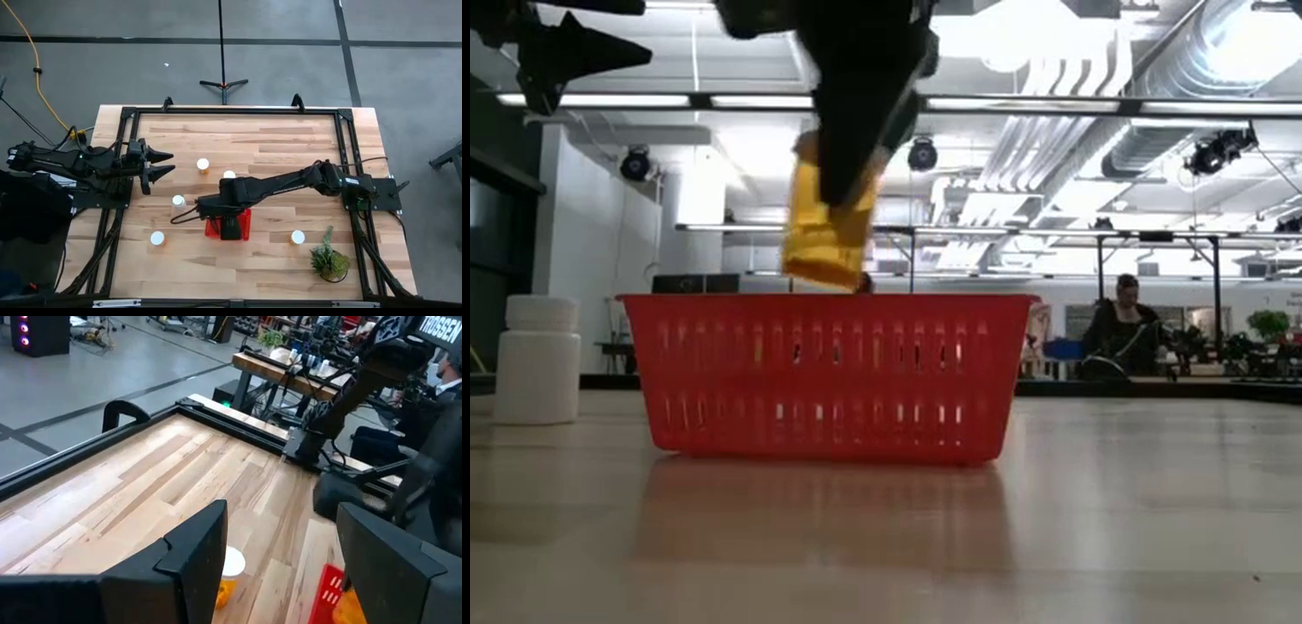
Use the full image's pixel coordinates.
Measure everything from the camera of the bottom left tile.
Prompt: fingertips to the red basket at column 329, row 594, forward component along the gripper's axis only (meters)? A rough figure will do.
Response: Around 0.18 meters to go.

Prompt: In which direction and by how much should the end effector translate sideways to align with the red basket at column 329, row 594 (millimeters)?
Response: It's 70 millimeters right.

